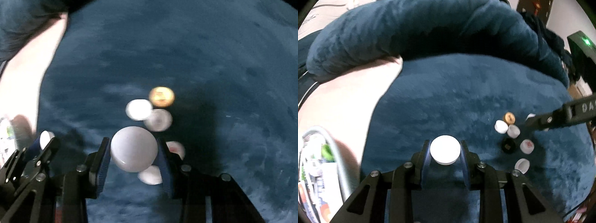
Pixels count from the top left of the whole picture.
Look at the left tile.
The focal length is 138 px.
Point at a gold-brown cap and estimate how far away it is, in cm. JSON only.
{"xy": [161, 96], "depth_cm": 19.2}
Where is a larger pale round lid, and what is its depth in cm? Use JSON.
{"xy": [134, 148], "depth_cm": 10.4}
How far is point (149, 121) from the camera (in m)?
0.194
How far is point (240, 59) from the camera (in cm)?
16.7
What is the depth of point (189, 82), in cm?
19.5
